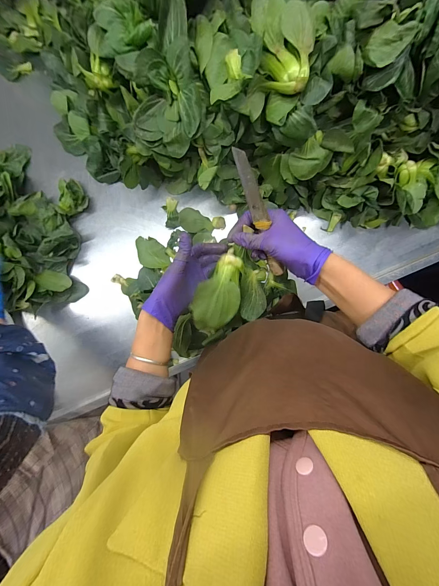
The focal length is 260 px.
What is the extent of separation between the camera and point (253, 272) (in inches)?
14.69

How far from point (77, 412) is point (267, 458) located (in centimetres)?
57.0

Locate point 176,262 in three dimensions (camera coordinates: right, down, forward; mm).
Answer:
(-66, -48, 400)

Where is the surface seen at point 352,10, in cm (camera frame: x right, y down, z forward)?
(18.3, -38.9, 35.5)

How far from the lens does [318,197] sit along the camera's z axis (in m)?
0.534

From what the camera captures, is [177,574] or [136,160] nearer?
[177,574]

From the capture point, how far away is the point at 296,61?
352 mm

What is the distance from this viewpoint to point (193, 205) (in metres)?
0.603

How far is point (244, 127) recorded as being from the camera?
1.444ft

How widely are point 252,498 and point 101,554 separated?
9.8cm

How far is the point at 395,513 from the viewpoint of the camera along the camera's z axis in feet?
0.429

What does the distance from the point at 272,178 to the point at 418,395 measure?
435 millimetres

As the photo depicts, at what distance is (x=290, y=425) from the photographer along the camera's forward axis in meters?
0.178

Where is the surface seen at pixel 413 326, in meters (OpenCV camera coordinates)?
(0.227, 0.039, 0.301)

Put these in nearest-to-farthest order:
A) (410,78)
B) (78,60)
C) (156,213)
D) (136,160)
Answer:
(410,78)
(78,60)
(136,160)
(156,213)

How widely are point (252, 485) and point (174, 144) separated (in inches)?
19.20

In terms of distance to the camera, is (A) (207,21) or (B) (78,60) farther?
(B) (78,60)

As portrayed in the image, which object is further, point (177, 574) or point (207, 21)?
point (207, 21)

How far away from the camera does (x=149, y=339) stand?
0.405 m

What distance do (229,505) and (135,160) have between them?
582 millimetres

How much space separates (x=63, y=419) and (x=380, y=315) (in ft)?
2.182

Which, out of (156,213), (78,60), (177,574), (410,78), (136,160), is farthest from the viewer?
(156,213)

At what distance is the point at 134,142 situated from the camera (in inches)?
19.58
